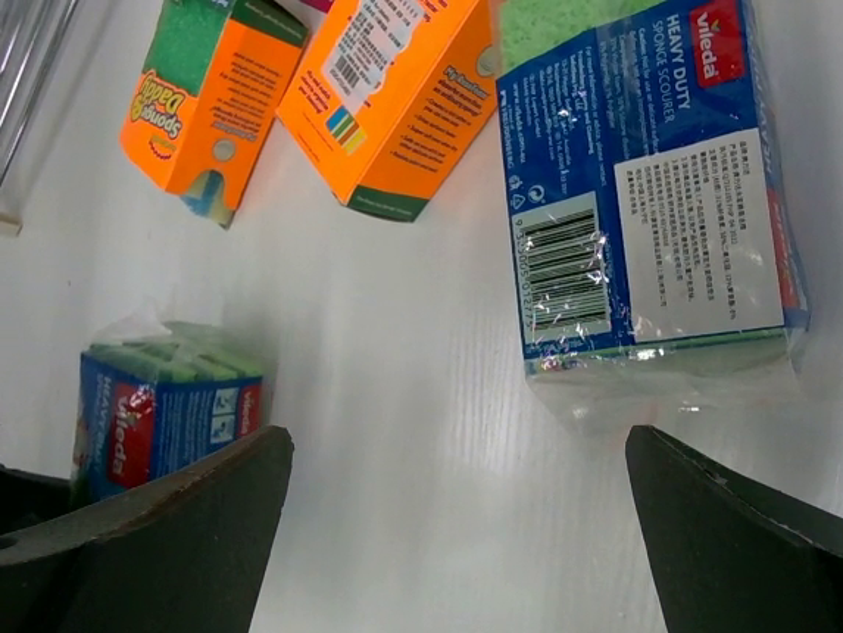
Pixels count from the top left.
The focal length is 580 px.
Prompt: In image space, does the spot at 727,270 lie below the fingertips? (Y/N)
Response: N

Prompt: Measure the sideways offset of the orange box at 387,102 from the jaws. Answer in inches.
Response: 1.1 left

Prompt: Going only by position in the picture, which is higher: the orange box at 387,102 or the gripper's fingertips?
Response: the orange box at 387,102

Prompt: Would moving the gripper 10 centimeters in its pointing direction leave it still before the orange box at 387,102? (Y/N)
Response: Y

